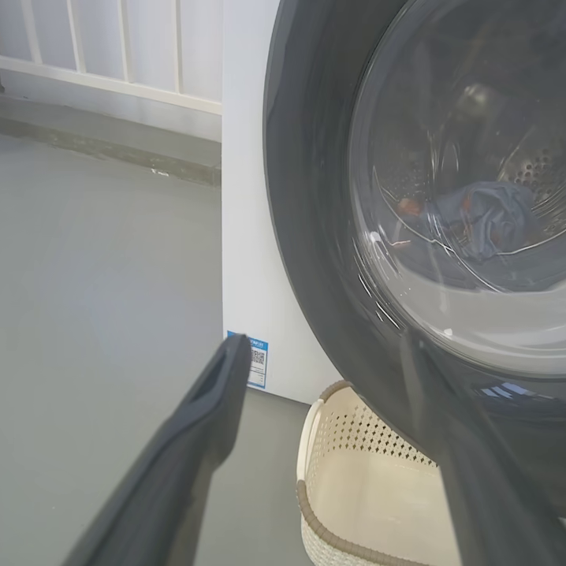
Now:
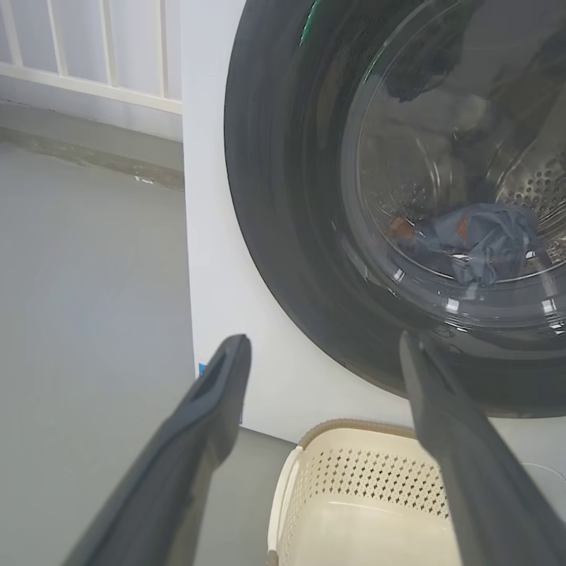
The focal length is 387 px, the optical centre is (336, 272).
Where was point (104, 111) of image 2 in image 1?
[120, 107]
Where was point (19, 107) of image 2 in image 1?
[37, 103]
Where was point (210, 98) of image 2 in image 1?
[247, 89]
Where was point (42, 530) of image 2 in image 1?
[89, 479]
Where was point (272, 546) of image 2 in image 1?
[301, 478]
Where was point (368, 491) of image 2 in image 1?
[380, 447]
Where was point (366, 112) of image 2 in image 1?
[381, 100]
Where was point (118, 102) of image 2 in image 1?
[134, 98]
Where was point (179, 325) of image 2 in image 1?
[201, 304]
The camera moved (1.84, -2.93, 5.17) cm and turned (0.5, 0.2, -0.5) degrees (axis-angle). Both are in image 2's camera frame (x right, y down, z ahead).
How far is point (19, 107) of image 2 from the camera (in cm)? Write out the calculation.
In image 1: (37, 103)
Lens distortion: too large to triangulate
Depth ≈ 112.0 cm
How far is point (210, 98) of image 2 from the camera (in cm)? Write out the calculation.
In image 1: (247, 89)
Lens distortion: small
Corrected for the turn = (247, 89) rotated by (-0.5, -0.2, 0.5) degrees = (248, 92)
Parallax in x = 248 − 210 = 38 px
Pixels from centre = 248 − 336 = -88 px
Depth = (focal length × move right − pixels from centre × move ahead) ÷ parallax = (387 × 1.84 − (-88) × 5.17) ÷ 38 = (712.08 − (-454.96)) ÷ 38 = 1167.04 ÷ 38 = 30.7 cm
